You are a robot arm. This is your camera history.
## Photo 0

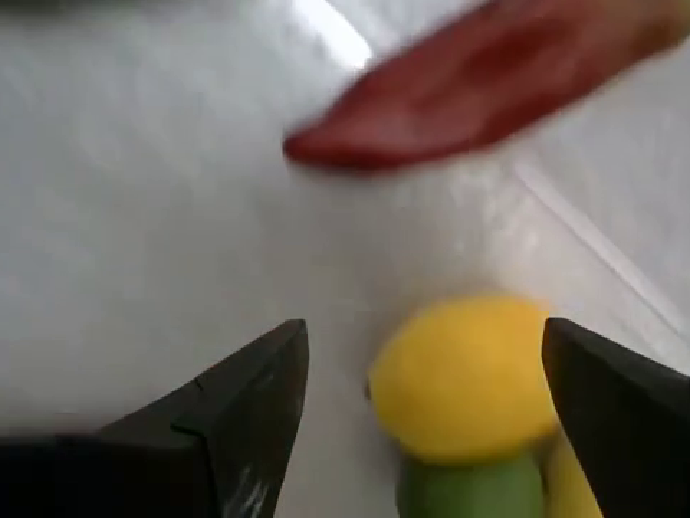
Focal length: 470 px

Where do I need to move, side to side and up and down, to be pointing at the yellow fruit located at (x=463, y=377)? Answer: 1.6 cm to the right, 3.4 cm down
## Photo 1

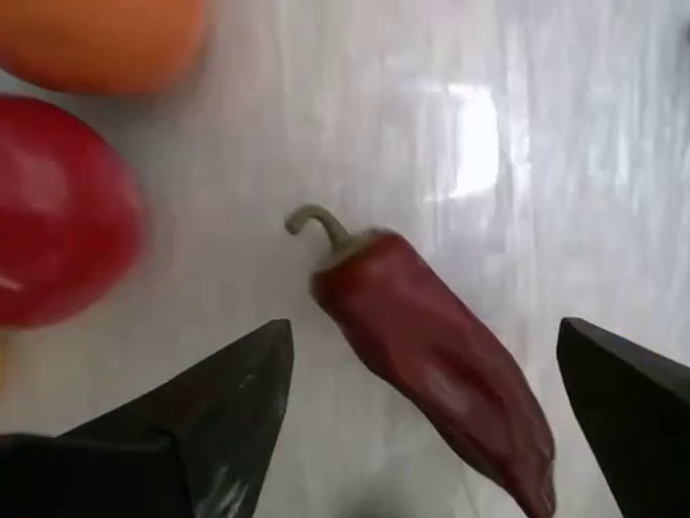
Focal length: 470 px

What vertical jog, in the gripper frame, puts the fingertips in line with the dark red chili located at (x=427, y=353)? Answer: 2.7 cm down
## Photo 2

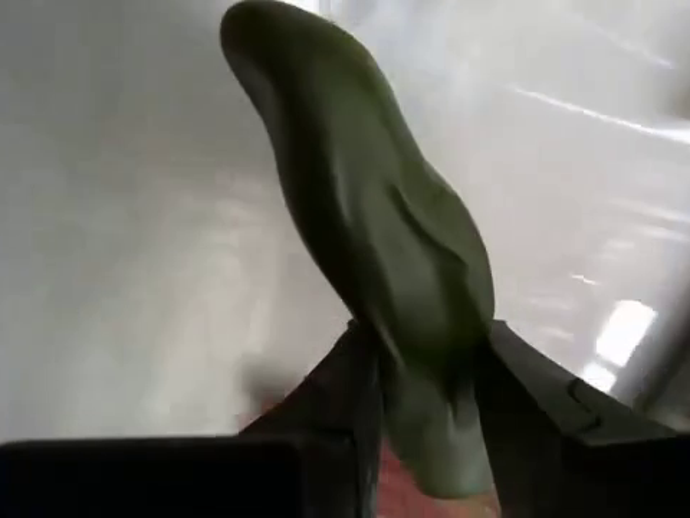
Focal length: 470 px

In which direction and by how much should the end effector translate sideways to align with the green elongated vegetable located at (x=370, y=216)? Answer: 1.3 cm to the left
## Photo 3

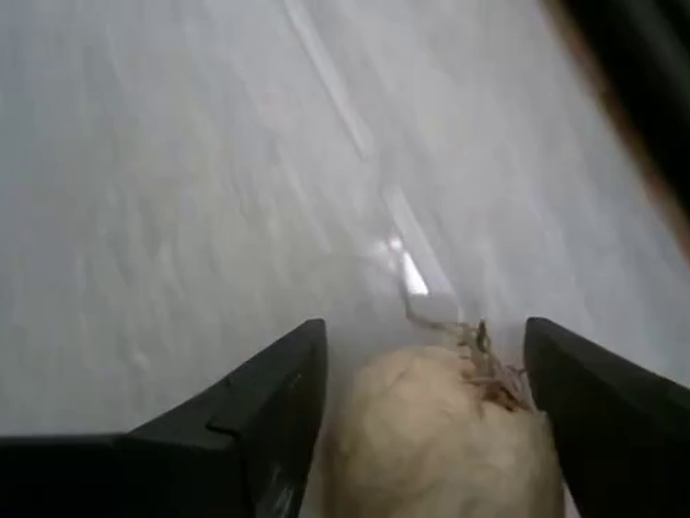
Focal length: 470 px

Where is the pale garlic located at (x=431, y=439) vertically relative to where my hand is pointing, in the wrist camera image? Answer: 0.5 cm down
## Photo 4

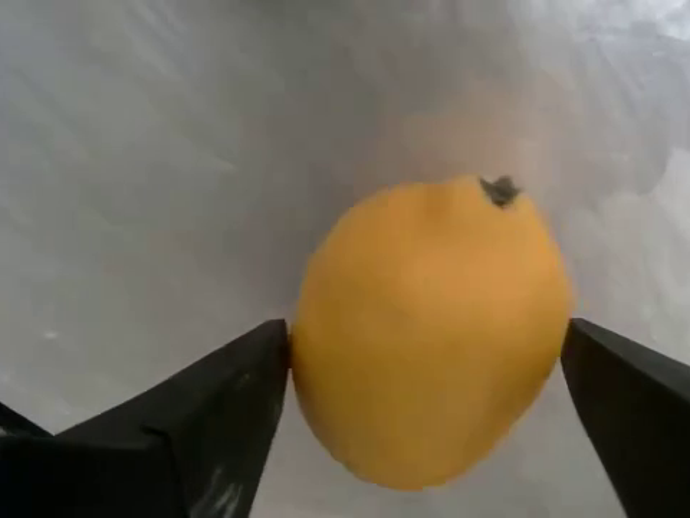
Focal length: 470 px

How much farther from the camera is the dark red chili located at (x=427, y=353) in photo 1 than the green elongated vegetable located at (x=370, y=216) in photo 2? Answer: 6.7 cm
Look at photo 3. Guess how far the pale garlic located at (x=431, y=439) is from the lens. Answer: 8.7 cm
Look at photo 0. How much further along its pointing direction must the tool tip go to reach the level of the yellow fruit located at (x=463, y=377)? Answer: 3.6 cm
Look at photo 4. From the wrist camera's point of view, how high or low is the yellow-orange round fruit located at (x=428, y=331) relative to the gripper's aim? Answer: 1.2 cm up
